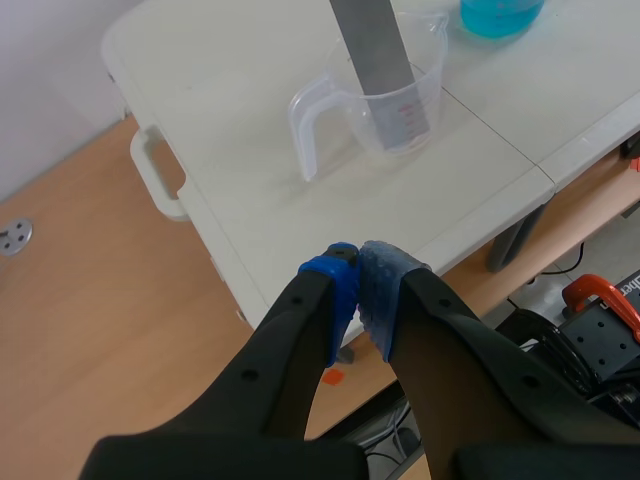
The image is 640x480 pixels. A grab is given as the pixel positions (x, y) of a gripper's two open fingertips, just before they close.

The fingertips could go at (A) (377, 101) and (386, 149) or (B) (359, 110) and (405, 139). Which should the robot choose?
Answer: A

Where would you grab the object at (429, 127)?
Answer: [[338, 140], [354, 80]]

